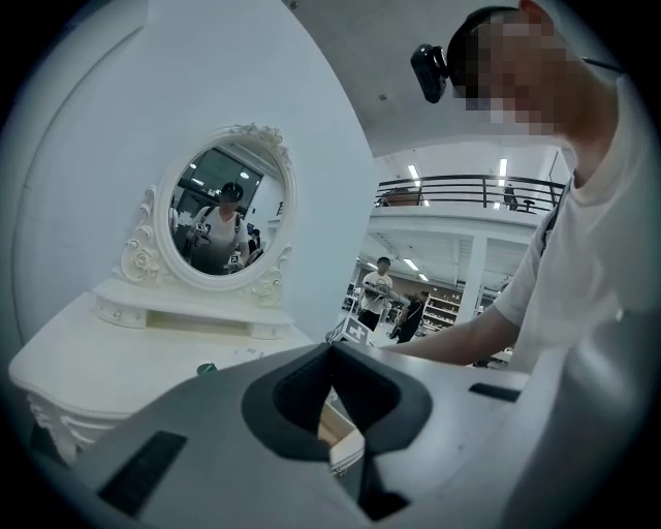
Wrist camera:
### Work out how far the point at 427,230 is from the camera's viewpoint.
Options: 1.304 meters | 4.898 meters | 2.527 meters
2.527 meters

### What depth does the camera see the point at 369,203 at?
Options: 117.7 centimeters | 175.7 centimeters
117.7 centimeters

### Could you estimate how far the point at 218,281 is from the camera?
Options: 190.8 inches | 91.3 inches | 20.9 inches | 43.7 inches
20.9 inches

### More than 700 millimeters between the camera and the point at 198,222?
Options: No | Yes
No

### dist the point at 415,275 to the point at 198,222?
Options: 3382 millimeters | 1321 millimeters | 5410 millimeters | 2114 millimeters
5410 millimeters

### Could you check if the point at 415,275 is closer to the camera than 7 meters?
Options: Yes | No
Yes

